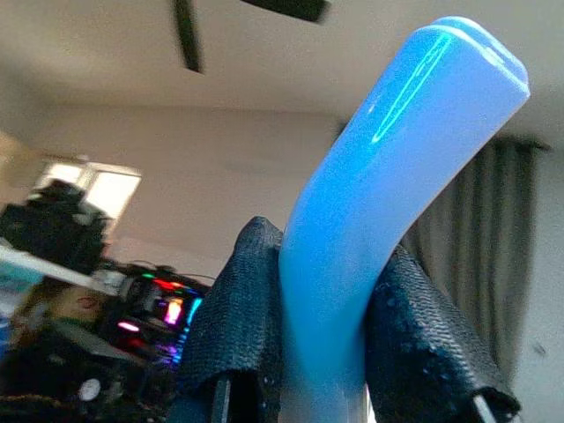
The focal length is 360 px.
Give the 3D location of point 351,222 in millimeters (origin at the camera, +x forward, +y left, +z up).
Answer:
(66, -13, -3)

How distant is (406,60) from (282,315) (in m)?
0.06

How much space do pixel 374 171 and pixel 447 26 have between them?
3.1 centimetres

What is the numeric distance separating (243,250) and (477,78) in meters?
0.06

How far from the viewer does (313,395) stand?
0.07m

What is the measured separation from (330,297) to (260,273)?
1.4 centimetres

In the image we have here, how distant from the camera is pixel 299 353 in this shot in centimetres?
7.1

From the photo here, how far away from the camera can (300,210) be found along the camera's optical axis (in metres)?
0.07

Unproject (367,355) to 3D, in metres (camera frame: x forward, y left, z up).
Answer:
(0.070, -0.017, -0.029)

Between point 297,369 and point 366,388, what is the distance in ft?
0.05

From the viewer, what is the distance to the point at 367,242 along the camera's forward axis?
0.219 feet

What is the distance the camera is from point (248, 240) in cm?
7.7

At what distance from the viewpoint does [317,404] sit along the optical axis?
74 mm

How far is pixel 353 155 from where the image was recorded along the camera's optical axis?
6.7 cm

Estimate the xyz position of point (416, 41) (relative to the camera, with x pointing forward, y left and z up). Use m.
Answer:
(0.069, -0.026, 0.032)

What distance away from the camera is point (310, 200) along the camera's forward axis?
0.07 meters

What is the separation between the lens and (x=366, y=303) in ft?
0.23
